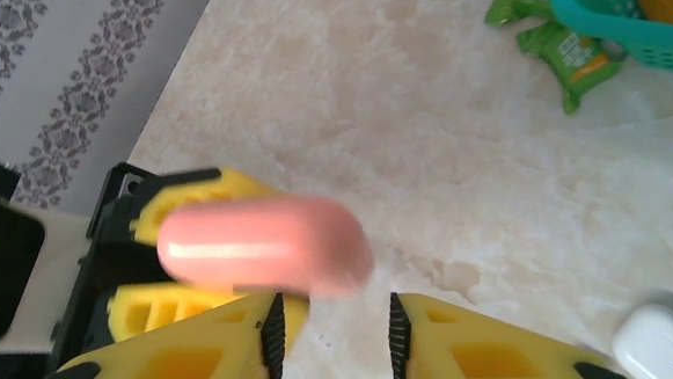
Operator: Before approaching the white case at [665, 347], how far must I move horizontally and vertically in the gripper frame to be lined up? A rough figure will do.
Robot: Right: 19 centimeters / down: 14 centimeters
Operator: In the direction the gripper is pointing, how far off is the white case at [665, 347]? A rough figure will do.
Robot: 11 centimeters
